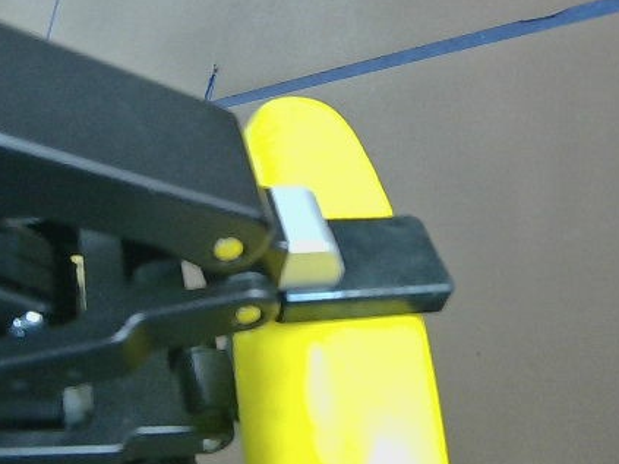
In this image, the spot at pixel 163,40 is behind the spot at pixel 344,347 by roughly 53.7cm.
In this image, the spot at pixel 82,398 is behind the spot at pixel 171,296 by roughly 2.1cm.
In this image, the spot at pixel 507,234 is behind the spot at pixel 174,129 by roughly 24.5cm.
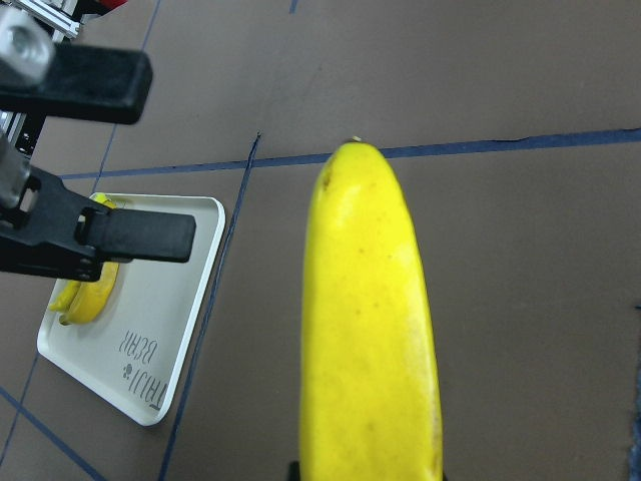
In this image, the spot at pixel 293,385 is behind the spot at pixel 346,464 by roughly 30.9cm.
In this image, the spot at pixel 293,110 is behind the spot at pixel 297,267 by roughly 7.7cm.
